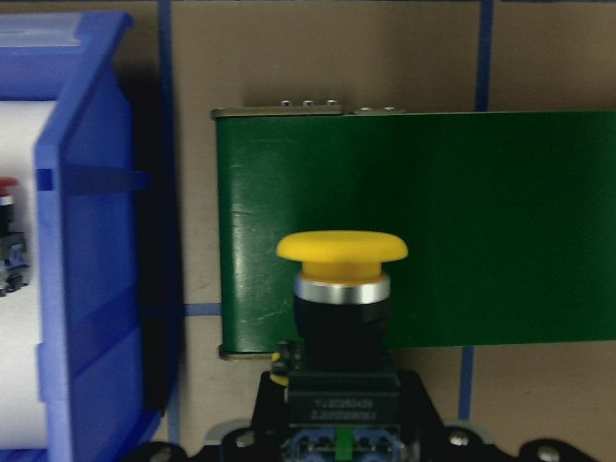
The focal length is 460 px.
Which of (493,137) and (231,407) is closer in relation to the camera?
(493,137)

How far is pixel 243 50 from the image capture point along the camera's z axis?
342 millimetres

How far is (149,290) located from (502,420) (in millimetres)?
310

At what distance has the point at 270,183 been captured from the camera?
286 millimetres

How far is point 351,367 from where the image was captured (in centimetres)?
13.5

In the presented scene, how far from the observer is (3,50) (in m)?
0.279

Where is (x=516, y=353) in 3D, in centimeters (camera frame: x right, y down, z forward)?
(17.1, 10.1, 37.4)

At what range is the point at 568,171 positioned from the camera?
28.6 cm

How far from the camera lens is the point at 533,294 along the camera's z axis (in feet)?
0.967

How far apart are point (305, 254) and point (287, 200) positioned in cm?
14.9

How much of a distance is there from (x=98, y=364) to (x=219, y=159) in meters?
0.147

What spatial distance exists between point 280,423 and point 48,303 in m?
0.156

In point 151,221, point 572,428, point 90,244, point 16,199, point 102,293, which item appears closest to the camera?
point 90,244

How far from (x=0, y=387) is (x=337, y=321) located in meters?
0.323

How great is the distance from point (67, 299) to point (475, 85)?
31.1 cm

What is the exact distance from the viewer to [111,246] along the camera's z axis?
0.302 metres

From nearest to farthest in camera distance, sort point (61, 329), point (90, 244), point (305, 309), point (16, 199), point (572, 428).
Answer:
point (305, 309), point (61, 329), point (90, 244), point (16, 199), point (572, 428)

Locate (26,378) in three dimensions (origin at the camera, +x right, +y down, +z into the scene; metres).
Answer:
(-0.208, 0.110, 0.336)

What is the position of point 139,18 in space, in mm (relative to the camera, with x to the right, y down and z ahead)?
(-125, -158, 339)

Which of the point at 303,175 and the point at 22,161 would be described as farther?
the point at 22,161

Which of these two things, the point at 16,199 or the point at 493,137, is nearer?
the point at 493,137

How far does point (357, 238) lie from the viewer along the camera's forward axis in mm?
150

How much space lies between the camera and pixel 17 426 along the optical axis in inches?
13.37
